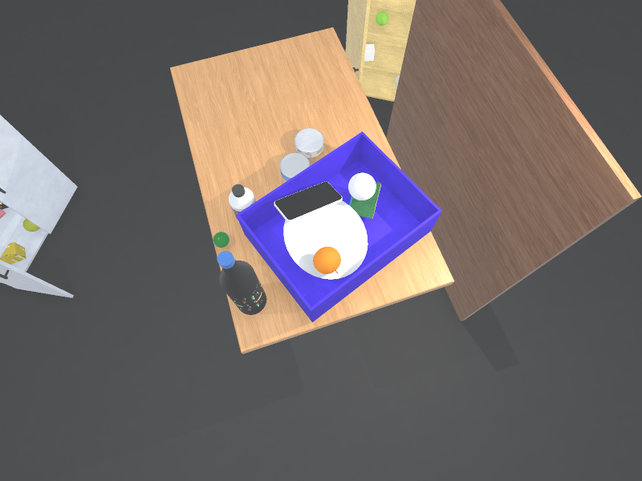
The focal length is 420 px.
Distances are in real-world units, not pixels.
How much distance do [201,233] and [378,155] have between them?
1.282 metres

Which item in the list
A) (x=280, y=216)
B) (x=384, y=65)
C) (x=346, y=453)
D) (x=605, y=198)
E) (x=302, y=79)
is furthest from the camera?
(x=384, y=65)

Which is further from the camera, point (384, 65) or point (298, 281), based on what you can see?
point (384, 65)

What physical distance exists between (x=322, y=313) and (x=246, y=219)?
0.984 ft

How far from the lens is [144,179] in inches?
88.32

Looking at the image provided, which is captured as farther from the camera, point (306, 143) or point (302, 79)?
point (302, 79)

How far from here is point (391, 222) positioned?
44.37 inches

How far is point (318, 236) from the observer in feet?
3.400

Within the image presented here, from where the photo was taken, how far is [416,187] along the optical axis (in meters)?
1.034

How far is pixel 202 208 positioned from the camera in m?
2.172

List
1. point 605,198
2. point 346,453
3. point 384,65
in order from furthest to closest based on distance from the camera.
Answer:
point 384,65 → point 346,453 → point 605,198

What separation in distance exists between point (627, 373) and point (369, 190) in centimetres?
163.4

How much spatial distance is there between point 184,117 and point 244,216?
1.520ft

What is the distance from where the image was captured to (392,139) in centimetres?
208.3

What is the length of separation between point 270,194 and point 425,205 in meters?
0.390

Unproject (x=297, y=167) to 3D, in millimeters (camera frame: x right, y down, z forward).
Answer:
(-66, -202, 1160)

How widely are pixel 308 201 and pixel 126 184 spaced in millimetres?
1587

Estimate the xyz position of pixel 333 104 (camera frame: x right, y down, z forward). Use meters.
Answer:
(0.038, -0.421, 1.289)

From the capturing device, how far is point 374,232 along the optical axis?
1.115m

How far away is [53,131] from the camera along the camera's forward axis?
2.374 meters

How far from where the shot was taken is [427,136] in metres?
1.682

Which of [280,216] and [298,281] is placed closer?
[298,281]

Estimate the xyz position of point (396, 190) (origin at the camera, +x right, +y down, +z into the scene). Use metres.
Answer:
(0.205, -0.135, 1.126)
